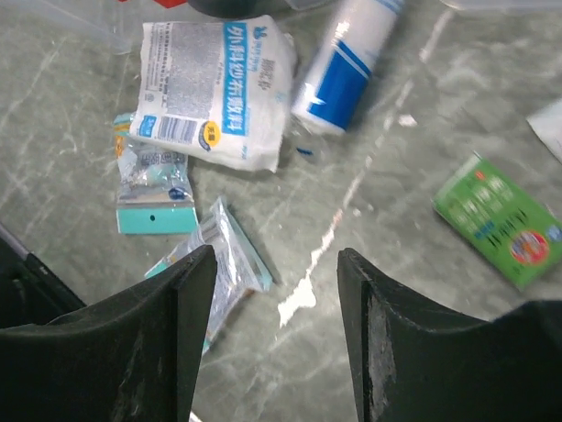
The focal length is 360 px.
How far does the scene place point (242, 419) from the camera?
25.7 centimetres

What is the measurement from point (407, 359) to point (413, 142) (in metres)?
0.159

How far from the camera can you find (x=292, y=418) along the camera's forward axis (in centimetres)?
24.0

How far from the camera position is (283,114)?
0.731 feet

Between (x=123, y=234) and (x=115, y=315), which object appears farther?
(x=123, y=234)

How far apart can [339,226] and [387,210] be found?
0.031 metres

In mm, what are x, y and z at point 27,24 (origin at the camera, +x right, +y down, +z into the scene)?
(-248, -182, 355)

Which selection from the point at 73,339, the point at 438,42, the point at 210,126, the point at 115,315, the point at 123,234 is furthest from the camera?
the point at 123,234

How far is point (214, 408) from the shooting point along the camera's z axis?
268 mm

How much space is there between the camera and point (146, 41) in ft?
0.822

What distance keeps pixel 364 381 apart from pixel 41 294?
342mm

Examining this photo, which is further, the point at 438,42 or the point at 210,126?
the point at 210,126

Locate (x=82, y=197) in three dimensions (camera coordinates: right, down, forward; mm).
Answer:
(-177, -12, 325)

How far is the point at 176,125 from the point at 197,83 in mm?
31

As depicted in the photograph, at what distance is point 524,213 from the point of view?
0.162 metres

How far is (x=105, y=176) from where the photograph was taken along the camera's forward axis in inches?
12.28

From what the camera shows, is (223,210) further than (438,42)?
Yes

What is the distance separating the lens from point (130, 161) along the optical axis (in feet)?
0.914

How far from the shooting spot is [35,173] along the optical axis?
0.355 m

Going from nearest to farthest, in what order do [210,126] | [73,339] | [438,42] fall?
[73,339], [438,42], [210,126]

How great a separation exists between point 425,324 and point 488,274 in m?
0.147

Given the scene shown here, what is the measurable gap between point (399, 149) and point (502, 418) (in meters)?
0.179

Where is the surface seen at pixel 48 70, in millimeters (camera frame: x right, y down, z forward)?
(-220, -133, 342)
